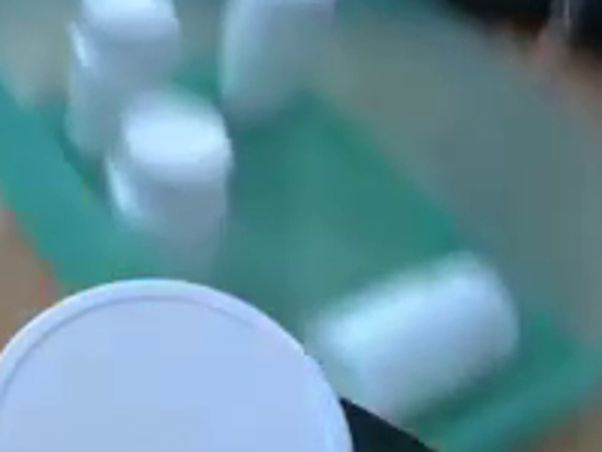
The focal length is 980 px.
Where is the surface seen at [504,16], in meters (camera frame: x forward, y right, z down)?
(0.565, 0.104, -0.111)

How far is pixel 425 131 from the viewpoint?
0.443 m

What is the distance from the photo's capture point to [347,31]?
46.5 cm

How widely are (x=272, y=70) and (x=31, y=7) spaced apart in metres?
0.113

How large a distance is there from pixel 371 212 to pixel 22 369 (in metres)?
0.352

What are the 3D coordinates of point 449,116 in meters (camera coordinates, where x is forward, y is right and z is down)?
(0.431, 0.058, -0.045)

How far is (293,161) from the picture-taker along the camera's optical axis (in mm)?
451

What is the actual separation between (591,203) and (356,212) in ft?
0.303

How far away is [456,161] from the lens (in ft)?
1.433

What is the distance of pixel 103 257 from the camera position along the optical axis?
0.328 m

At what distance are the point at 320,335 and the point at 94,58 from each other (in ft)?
0.458

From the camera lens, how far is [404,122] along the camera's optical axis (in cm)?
45.3

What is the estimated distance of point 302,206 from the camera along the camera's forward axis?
431mm

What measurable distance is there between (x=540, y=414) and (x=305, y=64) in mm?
191

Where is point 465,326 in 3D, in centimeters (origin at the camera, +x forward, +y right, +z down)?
(34.9, 5.3, 3.5)

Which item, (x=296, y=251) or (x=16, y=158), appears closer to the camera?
(x=16, y=158)

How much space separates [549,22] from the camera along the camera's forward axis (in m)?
0.568

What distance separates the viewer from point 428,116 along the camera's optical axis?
0.441 m

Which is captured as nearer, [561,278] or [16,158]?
[16,158]
